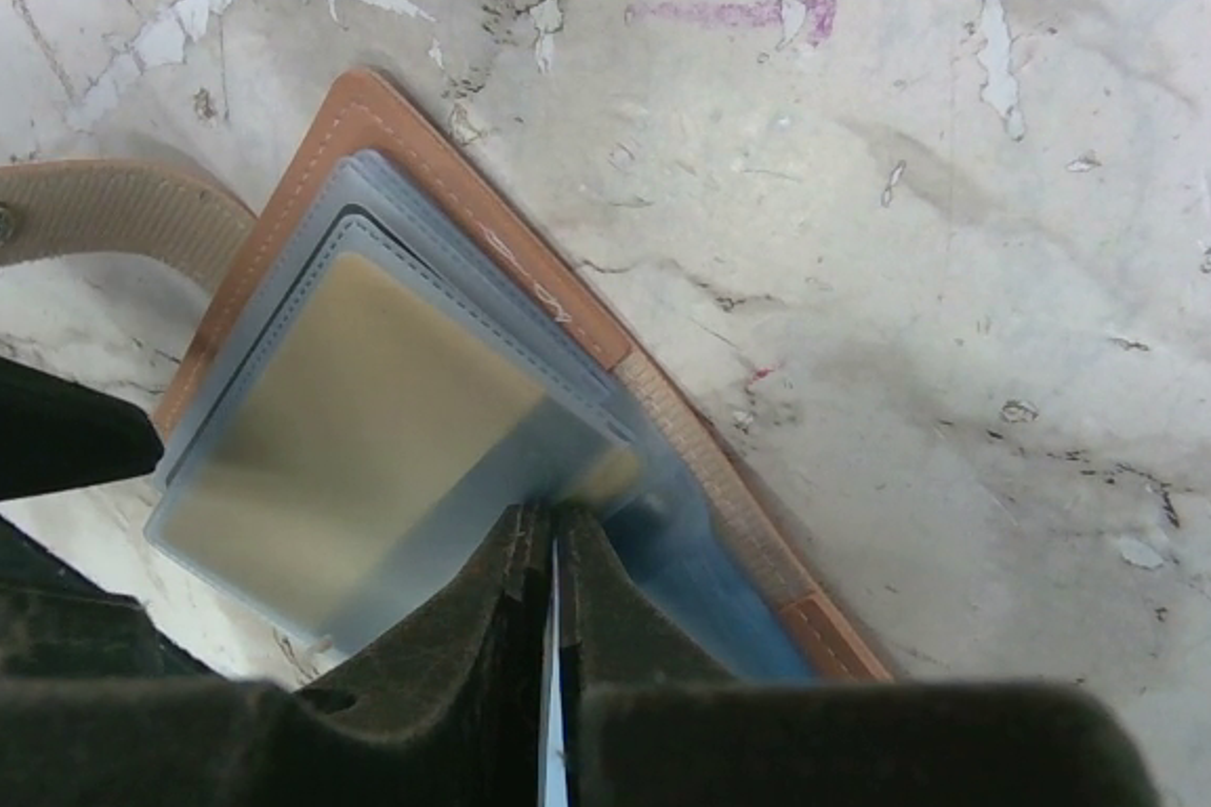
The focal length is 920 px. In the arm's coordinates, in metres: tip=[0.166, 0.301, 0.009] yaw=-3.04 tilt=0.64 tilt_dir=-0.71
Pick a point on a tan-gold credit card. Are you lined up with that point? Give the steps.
Tan-gold credit card: at (326, 429)
Where the gripper would land, going straight down: (573, 511)
Error right in the picture ≈ -0.038 m
Error up in the picture ≈ 0.014 m
Picture right, in the arm's axes = (cos(yaw), sin(yaw)) = (cos(-3.04), sin(-3.04)) = (-0.995, -0.101)
Picture up, in the arm's axes = (-sin(yaw), cos(yaw)) = (0.101, -0.995)
Move = error right × picture right + error up × picture up = -0.038 × (-0.995, -0.101) + 0.014 × (0.101, -0.995) = (0.039, -0.010) m
Target = tip + move = (0.166, 0.301) + (0.039, -0.010) = (0.205, 0.291) m
Distance to move = √(0.039² + (-0.010)²) = 0.040 m
Lined up (within 0.02 m)? 0.040 ≥ 0.02, so no
